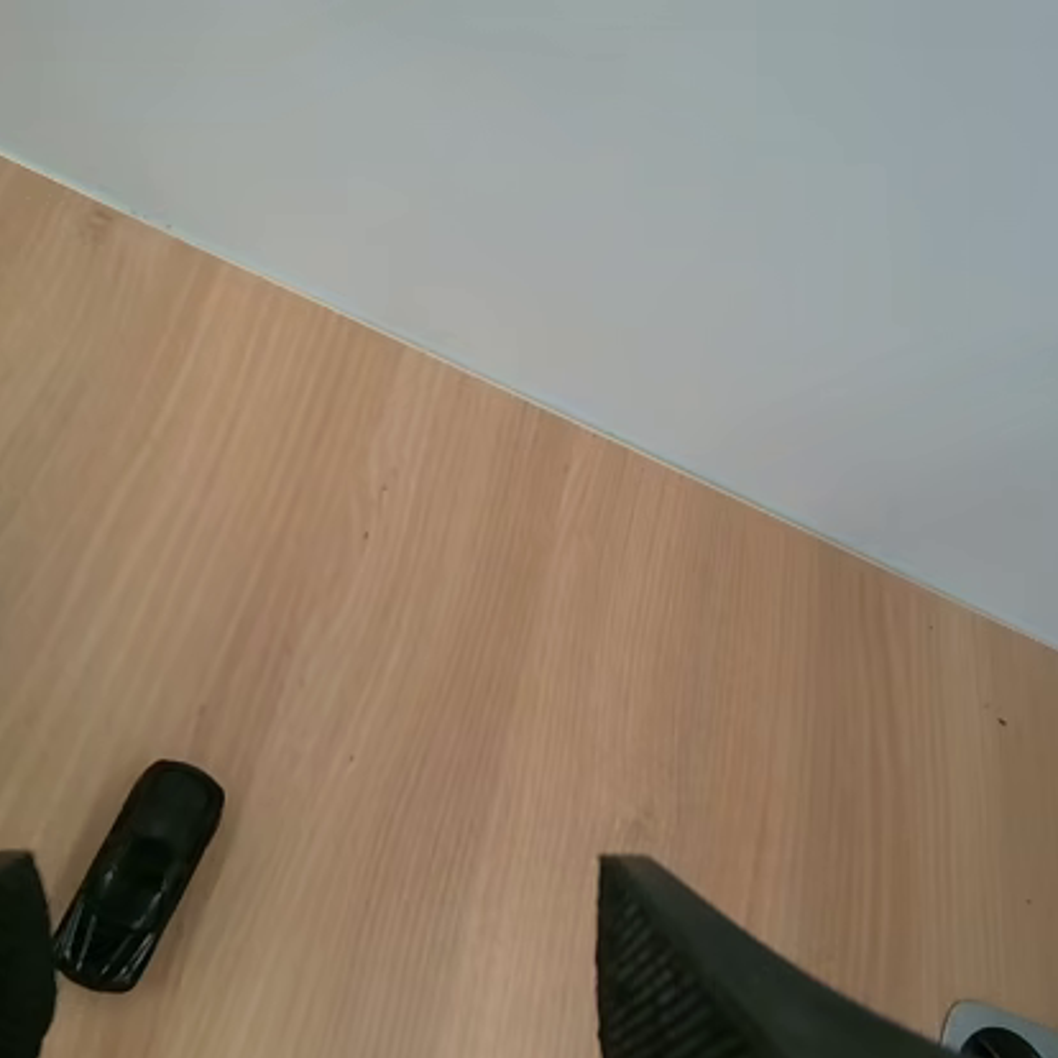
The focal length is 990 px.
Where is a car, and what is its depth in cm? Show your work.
Position in the image: (141, 875)
Edges: (82, 984), (195, 766)
Size in the image = sqrt((195 - 82)^2 + (984 - 766)^2) = 246 px
Real size ≈ 6.8 cm
Distance = focal length * real size / size in the image = 990 * 6.8 / 246 = 27.4 cm
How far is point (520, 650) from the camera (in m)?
0.383
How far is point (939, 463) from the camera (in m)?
0.412
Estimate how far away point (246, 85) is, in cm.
33.7
